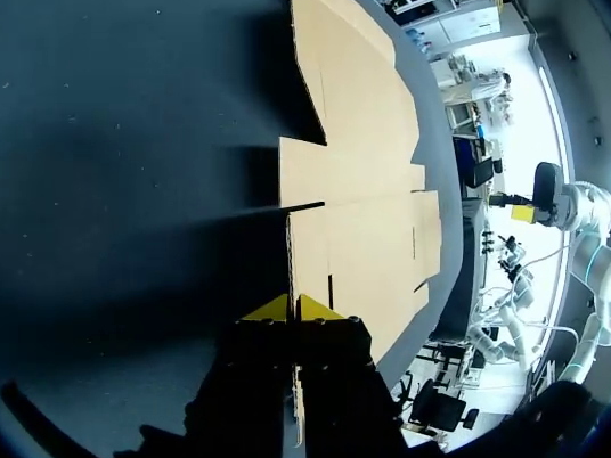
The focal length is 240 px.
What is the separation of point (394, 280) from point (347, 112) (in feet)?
0.554

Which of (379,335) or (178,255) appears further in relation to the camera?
(379,335)

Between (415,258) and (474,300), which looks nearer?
(415,258)

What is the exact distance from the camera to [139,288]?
88 mm

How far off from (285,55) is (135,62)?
4.43 inches

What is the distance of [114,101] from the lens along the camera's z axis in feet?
0.242

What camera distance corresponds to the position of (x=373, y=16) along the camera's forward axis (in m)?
0.288

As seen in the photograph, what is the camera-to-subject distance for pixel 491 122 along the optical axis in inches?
125.53

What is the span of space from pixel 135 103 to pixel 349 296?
0.594 ft

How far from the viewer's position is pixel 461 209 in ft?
2.062

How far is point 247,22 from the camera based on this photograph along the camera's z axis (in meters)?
0.122

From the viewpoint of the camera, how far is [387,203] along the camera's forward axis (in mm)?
215

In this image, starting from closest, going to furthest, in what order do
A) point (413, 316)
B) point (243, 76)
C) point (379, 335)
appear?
point (243, 76)
point (379, 335)
point (413, 316)

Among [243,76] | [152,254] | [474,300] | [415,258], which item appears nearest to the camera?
[152,254]

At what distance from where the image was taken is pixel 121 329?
0.260 ft

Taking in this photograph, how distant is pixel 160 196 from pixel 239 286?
6.3 centimetres

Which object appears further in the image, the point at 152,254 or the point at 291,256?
the point at 291,256

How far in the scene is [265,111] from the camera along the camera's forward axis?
13.6 cm

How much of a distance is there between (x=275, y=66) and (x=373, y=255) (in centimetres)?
16.7

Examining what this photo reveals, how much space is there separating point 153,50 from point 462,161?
4.395 metres

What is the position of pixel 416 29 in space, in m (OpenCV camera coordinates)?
(1.764, -2.974, 2.411)

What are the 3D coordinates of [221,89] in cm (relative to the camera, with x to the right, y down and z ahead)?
(-4.7, -7.9, 11.5)

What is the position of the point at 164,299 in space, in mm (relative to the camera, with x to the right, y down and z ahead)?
(-65, 34, 96)
